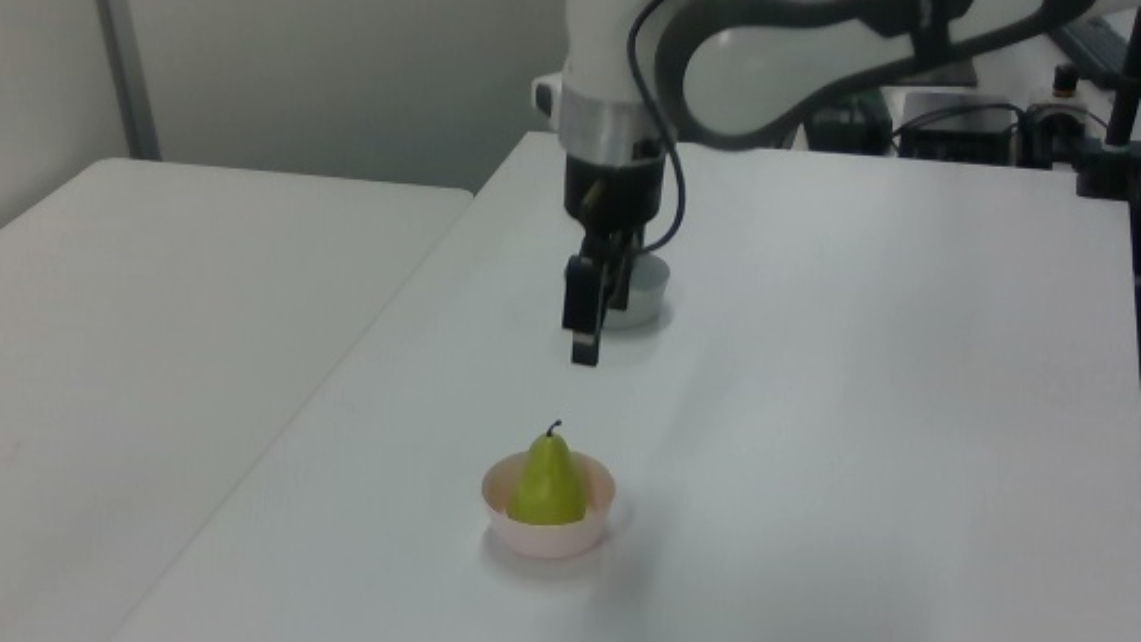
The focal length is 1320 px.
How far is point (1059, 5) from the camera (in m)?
0.758
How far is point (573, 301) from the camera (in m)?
0.994
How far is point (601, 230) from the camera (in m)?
0.988
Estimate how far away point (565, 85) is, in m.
0.943
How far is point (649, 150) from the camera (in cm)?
93.6
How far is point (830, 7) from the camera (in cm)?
77.9
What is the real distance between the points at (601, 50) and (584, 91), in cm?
3.3
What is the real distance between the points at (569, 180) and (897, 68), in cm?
26.8
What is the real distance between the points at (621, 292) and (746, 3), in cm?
34.3
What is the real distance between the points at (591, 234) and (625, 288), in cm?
12.1
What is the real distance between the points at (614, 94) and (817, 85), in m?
0.162
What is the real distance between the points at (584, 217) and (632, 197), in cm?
3.9
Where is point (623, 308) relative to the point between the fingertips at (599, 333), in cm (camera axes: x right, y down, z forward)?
2.3, -2.5, 2.8
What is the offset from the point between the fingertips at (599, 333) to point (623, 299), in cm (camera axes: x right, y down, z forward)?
2.3, -3.2, 2.3
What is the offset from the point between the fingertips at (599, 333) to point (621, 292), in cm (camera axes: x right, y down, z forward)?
2.0, -3.7, 2.0
